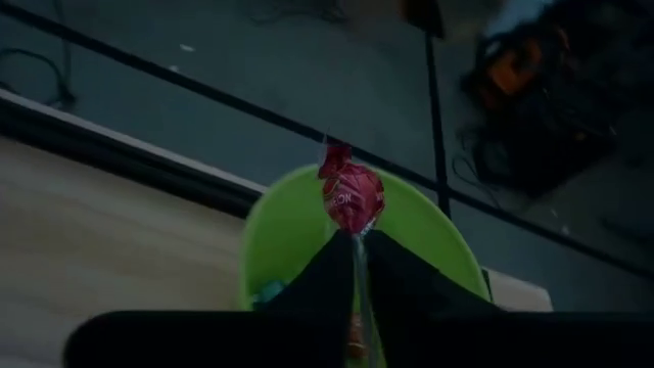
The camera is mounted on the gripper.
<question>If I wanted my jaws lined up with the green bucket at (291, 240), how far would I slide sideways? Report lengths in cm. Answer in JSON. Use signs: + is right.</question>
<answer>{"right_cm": -3.6}</answer>
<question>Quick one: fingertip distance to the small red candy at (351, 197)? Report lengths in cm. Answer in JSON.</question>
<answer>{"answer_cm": 1.6}</answer>
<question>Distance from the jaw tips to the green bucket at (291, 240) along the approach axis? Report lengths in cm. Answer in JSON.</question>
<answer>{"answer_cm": 9.9}</answer>
